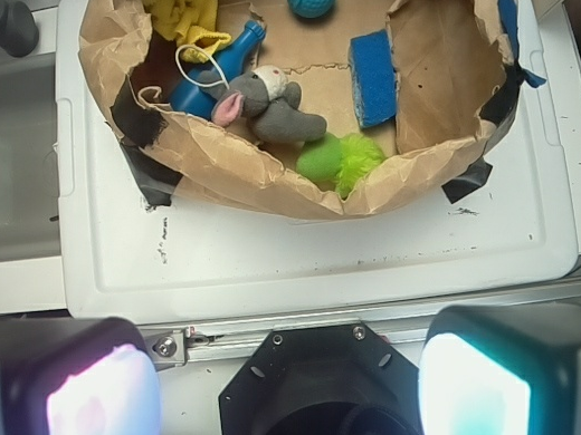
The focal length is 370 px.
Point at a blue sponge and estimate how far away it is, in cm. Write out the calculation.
Position in the image: (373, 76)
Edge pixels: (353, 81), (395, 77)
Apparent size = sqrt((395 - 353)^2 + (81 - 77)^2) = 42 px
True size: about 3.0 cm
Depth = focal length * true size / apparent size = 370 * 3.0 / 42 = 26.4 cm
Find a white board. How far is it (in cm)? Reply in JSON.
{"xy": [326, 261], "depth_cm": 27.6}
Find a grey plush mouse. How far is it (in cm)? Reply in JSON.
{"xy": [272, 105], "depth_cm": 22.9}
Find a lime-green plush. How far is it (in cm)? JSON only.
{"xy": [348, 161], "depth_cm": 24.7}
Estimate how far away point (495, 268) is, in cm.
27.0
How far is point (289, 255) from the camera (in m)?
0.278
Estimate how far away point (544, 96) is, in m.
0.281
